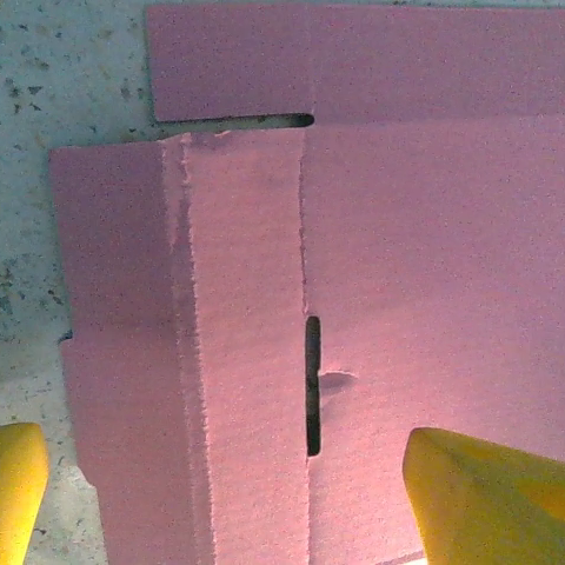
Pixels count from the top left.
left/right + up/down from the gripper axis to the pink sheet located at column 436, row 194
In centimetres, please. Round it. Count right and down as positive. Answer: [6, -4]
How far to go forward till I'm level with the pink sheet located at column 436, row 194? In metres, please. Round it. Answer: 0.05
